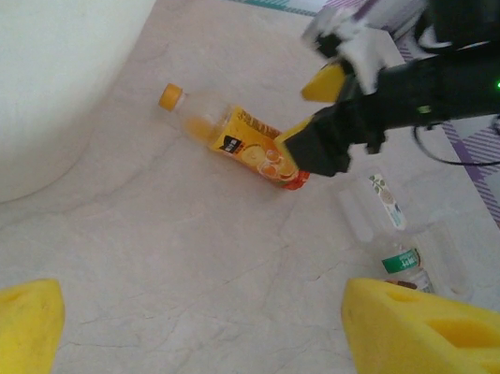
| tool tip to the yellow-capped bottle | 0.358 meters |
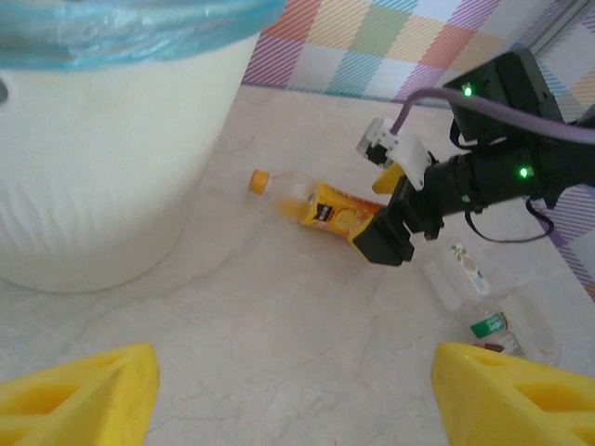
| tool tip to the yellow-capped bottle | 0.380 meters |
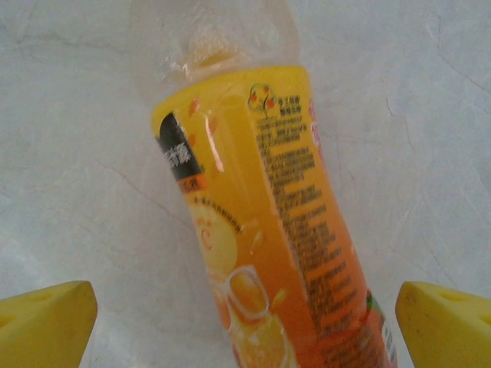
| tool tip to the orange juice bottle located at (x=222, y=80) | 0.067 meters |
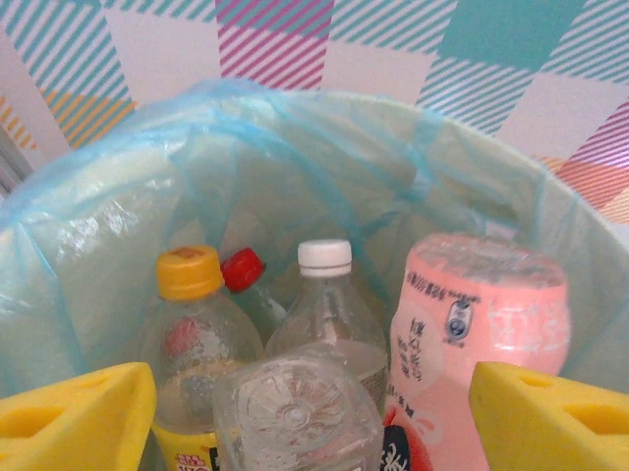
| tool tip to the white-capped bottle located at (x=315, y=308) | 0.120 meters |
